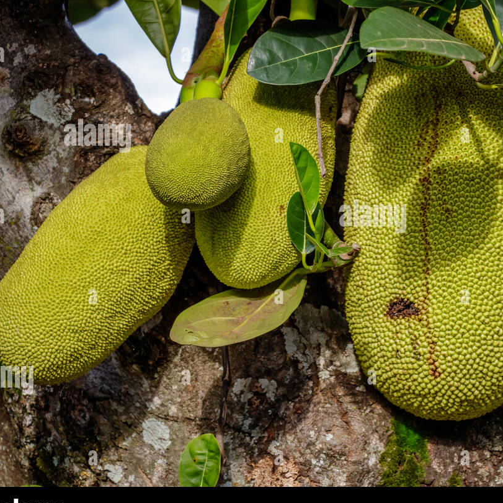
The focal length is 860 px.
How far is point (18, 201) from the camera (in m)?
1.03
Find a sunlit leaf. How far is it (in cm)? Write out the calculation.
Location: (412, 35)
Endpoints: (362, 24), (483, 55)
Apparent size = √((483 − 362)² + (55 − 24)²) = 125 px
True size ≈ 11.5 cm
Depth = focal length × true size ÷ apparent size = 860 × 11.5 ÷ 125 = 79.1 cm
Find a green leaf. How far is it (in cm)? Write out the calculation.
Location: (239, 314)
Endpoints: (171, 338), (305, 288)
Apparent size = √((305 − 171)² + (338 − 288)²) = 143 px
True size ≈ 15.5 cm
Depth = focal length × true size ÷ apparent size = 860 × 15.5 ÷ 143 = 93.2 cm
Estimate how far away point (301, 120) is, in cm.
95.7
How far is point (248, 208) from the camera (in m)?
0.90
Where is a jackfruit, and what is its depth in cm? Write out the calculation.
Location: (456, 227)
Endpoints: (433, 418), (478, 8)
Apparent size = √((478 − 433)² + (418 − 8)²) = 412 px
True size ≈ 43.9 cm
Depth = focal length × true size ÷ apparent size = 860 × 43.9 ÷ 412 = 91.6 cm
